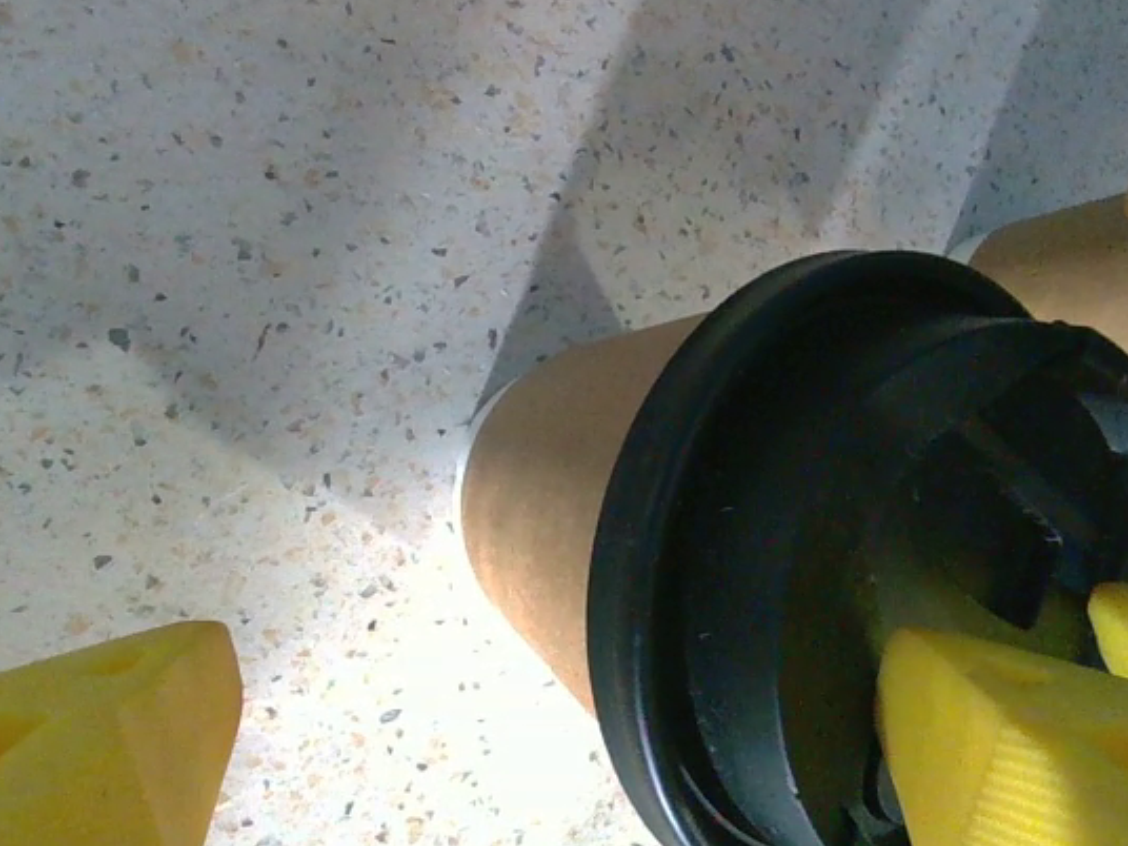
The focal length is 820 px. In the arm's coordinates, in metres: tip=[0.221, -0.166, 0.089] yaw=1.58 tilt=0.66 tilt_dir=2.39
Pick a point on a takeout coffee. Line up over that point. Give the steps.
Takeout coffee: at (562, 495)
Where the gripper would land: (363, 533)
Error right in the picture: about 0.013 m
Error up in the picture: about 0.016 m
Picture right, in the arm's axes = (cos(yaw), sin(yaw)) = (cos(1.58), sin(1.58)) = (-0.009, 1.000)
Picture up, in the arm's axes = (-sin(yaw), cos(yaw)) = (-1.000, -0.009)
Move = error right * picture right + error up * picture up = 0.013 * (-0.009, 1.000) + 0.016 * (-1.000, -0.009) = (-0.016, 0.013) m
New position = tip + move = (0.221, -0.166) + (-0.016, 0.013) = (0.205, -0.153) m
Length of the move = sqrt((-0.016)^2 + 0.013^2) = 0.021 m
Lined up before the move (within 0.02 m)? 0.021 >= 0.02, so no
